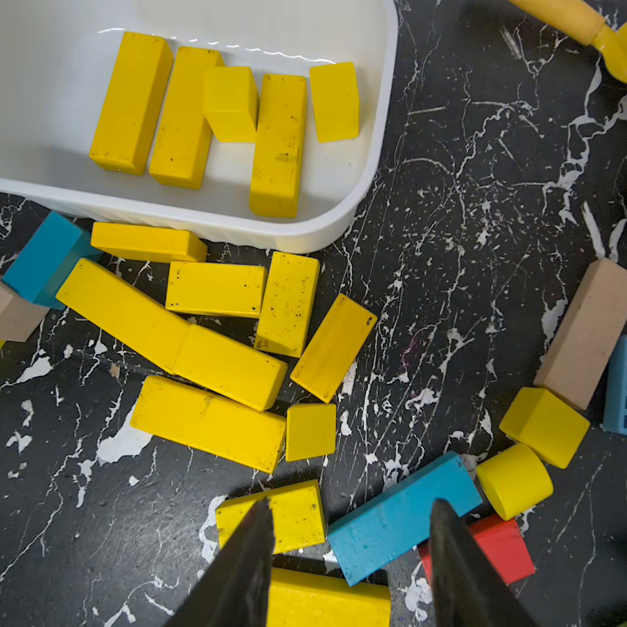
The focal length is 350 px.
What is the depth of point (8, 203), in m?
0.244
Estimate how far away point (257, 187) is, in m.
0.227
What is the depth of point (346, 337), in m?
0.220
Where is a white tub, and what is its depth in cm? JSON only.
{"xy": [21, 59], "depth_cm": 21.2}
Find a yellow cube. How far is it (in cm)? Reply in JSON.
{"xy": [129, 114], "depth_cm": 23.4}
